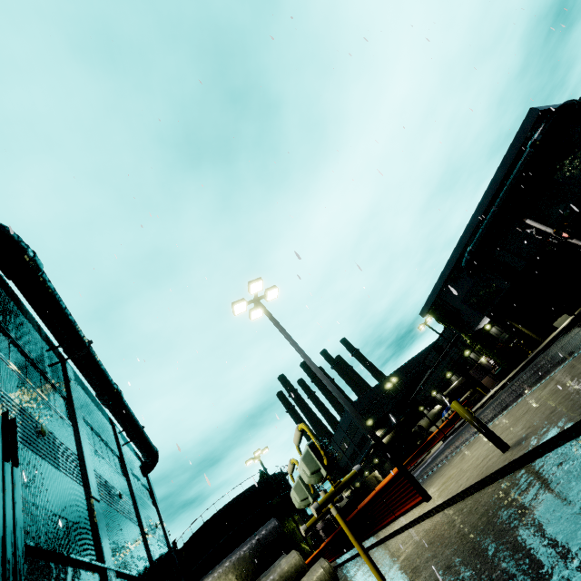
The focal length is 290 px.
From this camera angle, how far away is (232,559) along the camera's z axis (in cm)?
1430

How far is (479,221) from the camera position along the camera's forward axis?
2686 centimetres

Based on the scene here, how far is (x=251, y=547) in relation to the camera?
47.8 ft

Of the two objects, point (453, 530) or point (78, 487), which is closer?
point (453, 530)

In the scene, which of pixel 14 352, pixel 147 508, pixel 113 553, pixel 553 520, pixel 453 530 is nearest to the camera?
pixel 553 520

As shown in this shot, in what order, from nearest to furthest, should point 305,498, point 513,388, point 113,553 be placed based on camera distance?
point 305,498 < point 113,553 < point 513,388

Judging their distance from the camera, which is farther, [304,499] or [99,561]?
[99,561]

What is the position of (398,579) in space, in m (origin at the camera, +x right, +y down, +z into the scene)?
(2.03, 5.44, 5.47)

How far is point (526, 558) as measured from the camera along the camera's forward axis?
274 centimetres

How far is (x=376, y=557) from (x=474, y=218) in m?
27.3

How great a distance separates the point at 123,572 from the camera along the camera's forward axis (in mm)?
11148

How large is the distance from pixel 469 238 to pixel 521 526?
29.8 m

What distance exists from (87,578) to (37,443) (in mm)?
4412

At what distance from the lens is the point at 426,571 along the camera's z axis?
461 cm

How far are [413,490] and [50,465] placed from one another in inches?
471

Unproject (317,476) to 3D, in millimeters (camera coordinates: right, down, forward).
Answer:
(186, 1289, 2018)

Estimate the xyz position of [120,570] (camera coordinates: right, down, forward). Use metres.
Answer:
(-6.38, 10.49, 10.88)

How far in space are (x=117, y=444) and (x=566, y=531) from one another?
79.2 feet

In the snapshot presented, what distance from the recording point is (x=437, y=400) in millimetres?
52000

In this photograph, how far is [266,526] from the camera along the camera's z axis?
1543 cm

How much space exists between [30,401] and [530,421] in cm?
1483

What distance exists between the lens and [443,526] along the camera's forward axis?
588 cm

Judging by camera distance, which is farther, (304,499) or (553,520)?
(553,520)
